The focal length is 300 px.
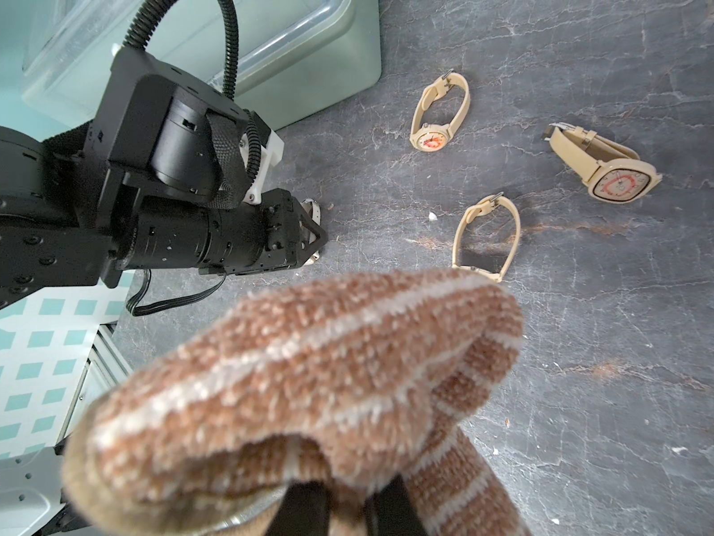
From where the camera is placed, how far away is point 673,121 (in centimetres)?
23.7

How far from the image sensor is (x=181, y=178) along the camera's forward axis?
0.564 feet

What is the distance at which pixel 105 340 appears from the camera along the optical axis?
57.2 cm

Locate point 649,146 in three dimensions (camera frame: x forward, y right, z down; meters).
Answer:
(0.241, 0.228, -0.088)

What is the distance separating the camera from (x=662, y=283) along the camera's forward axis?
0.747 feet

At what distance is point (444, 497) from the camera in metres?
0.08

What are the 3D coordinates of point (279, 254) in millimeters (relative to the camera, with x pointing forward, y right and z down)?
(262, -69, -11)

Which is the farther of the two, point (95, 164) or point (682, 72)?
point (682, 72)

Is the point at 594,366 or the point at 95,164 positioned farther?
the point at 594,366

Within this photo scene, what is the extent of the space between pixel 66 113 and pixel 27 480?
0.40 m

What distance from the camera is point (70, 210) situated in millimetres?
147

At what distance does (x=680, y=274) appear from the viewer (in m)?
0.22

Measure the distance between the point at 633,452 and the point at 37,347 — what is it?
0.83 metres

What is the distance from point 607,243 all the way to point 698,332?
0.248ft

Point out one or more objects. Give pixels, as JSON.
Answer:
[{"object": "brown striped cloth", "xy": [293, 371]}]

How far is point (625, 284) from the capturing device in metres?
0.24

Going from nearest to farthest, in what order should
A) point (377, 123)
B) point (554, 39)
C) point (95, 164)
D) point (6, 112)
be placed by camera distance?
point (95, 164), point (554, 39), point (377, 123), point (6, 112)

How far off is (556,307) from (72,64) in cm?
53.8
